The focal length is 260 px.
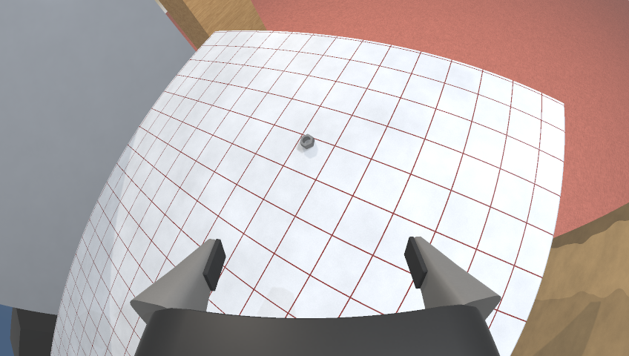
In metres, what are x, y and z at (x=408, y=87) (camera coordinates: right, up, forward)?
(0.102, 0.098, 0.260)

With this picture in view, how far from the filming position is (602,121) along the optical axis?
0.865 metres

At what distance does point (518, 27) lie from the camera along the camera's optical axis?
4.235 ft

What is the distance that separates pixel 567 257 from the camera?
365 millimetres

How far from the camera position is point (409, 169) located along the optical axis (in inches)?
8.87

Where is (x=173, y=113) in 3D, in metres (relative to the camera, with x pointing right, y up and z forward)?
(-0.228, 0.105, 0.368)

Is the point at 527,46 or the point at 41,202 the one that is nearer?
the point at 41,202

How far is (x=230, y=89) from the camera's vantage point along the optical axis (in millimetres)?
343

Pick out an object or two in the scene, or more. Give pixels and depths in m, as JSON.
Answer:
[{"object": "nut", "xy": [305, 139], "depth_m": 0.266}]

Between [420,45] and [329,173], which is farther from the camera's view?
[420,45]

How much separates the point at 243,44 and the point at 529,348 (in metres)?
0.837

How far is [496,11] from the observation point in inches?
55.32

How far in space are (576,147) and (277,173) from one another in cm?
161.3

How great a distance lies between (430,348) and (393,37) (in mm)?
1856

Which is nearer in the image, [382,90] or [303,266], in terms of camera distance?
[303,266]

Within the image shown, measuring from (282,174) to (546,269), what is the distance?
67.8 cm

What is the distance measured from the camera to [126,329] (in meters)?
0.240

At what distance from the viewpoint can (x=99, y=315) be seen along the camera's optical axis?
10.26 inches
